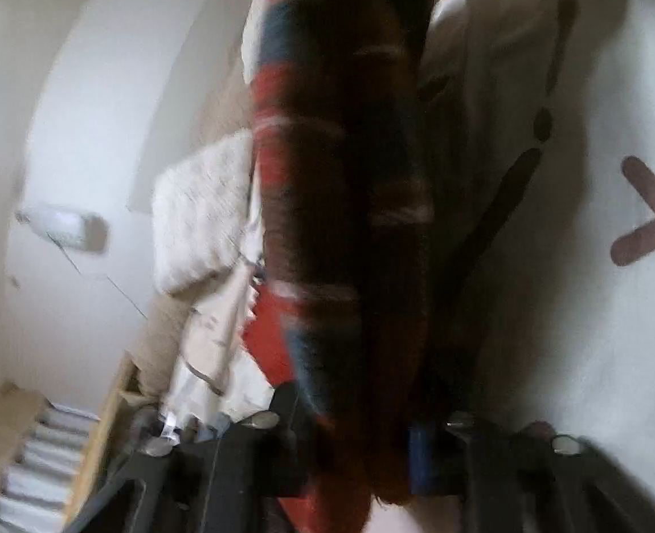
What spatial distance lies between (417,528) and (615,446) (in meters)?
0.107

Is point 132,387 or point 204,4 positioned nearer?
point 132,387

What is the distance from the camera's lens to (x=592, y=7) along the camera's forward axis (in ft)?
0.250

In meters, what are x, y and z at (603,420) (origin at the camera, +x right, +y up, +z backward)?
(0.068, -0.040, -0.061)

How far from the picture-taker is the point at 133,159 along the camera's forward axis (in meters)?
1.163

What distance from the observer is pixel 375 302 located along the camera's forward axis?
0.260 feet

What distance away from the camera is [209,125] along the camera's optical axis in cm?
117.4

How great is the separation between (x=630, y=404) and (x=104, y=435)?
3.088 feet

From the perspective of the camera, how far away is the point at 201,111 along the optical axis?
1.231m

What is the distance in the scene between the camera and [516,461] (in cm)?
6.1

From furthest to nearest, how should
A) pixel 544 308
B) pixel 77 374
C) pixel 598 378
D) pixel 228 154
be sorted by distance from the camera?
pixel 77 374 → pixel 228 154 → pixel 544 308 → pixel 598 378

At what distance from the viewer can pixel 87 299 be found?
1.139 meters

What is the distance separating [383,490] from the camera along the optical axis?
8.6 cm

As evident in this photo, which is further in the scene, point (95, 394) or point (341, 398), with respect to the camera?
point (95, 394)

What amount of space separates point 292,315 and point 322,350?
0.010m

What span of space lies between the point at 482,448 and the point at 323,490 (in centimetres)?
4.3

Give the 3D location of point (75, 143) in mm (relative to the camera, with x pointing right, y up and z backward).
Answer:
(-1017, 478, -1060)

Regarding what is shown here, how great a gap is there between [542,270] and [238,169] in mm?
846

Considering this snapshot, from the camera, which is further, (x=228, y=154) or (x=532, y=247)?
(x=228, y=154)

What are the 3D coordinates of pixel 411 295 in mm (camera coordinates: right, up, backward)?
(19, -7, -78)

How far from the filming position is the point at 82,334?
3.721 feet

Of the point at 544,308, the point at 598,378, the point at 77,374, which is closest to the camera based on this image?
the point at 598,378

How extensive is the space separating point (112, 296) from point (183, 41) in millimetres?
1082
